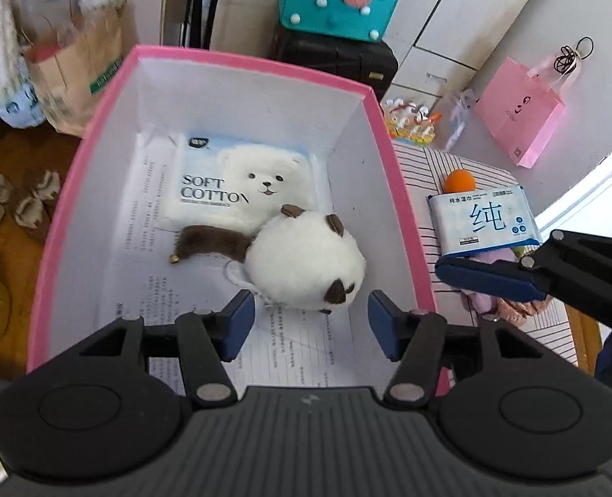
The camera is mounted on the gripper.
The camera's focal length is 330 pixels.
- the wet-wipe pack at 484,222 or the pink box at 93,202 farther away: wet-wipe pack
- distance camera to the striped table at 421,169 (inches): 15.7
- the white plush toy at 306,259 range from camera (inches): 8.4
- the surface at 515,224 depth from viewpoint (inches): 12.3
- camera range to the orange ball at 459,179 (inches): 14.6
- distance camera to the soft cotton pack at 235,185 (inches): 10.7
- the surface at 232,218 distance to camera (inches): 10.1
